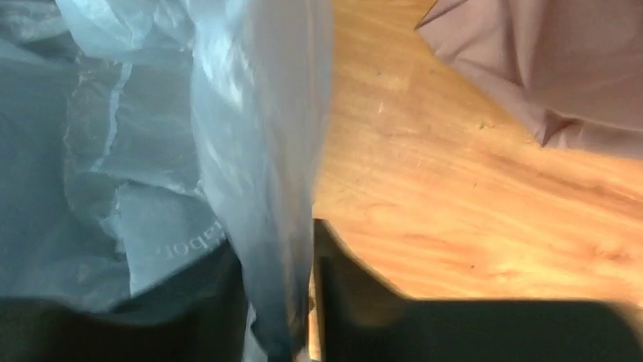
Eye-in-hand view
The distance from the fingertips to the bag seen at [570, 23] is 29 cm.
